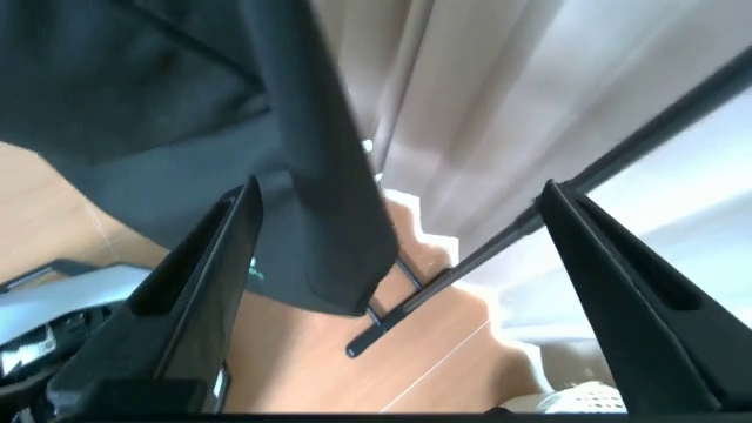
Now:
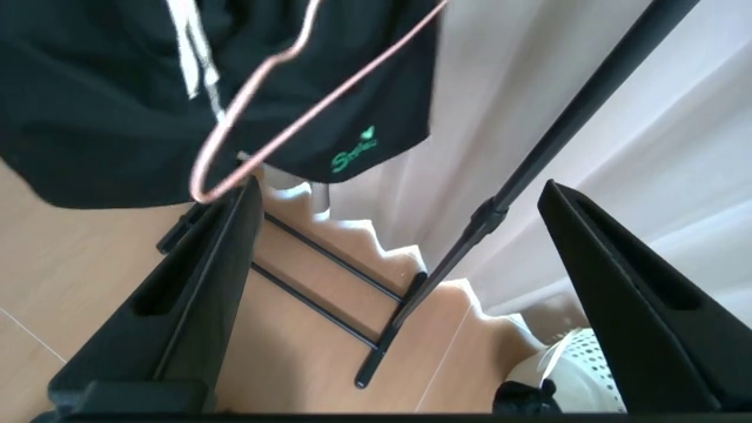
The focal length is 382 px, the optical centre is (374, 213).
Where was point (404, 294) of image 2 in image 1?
[425, 283]
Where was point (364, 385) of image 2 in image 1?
[355, 355]
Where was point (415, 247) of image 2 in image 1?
[455, 240]
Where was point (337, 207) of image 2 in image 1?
[391, 173]
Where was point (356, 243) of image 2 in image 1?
[396, 217]
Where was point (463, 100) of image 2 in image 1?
[565, 87]
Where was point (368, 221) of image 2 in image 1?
[416, 198]
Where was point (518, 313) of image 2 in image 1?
[537, 346]
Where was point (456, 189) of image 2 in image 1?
[519, 190]
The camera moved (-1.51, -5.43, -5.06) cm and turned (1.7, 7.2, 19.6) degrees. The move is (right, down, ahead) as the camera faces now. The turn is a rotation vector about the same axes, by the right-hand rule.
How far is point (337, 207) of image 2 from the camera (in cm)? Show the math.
Match in image 1: (391, 173)
Lens distortion: small
With the camera's turn undone = (391, 173) rotated by (-1.7, -7.2, -19.6) degrees = (331, 189)
Shift in y = 189 - 207 = -18 px
Pixels from centre = 189 - 213 = -24 px
Depth = (focal length * move down - pixels from centre * move ahead) / shift = (382 * (-5.43) - (-24) * (-5.06)) / (-18) = (-2074.26 - 121.44) / (-18) = -2195.7 / (-18) = 122.0 cm
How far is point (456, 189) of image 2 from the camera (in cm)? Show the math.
Match in image 1: (519, 190)
Lens distortion: small
With the camera's turn undone = (519, 190) rotated by (-1.7, -7.2, -19.6) degrees = (453, 164)
Shift in y = 164 - 189 = -25 px
Pixels from centre = 164 - 213 = -49 px
Depth = (focal length * move down - pixels from centre * move ahead) / shift = (382 * (-5.43) - (-49) * (-5.06)) / (-25) = (-2074.26 - 247.94) / (-25) = -2322.2 / (-25) = 92.9 cm
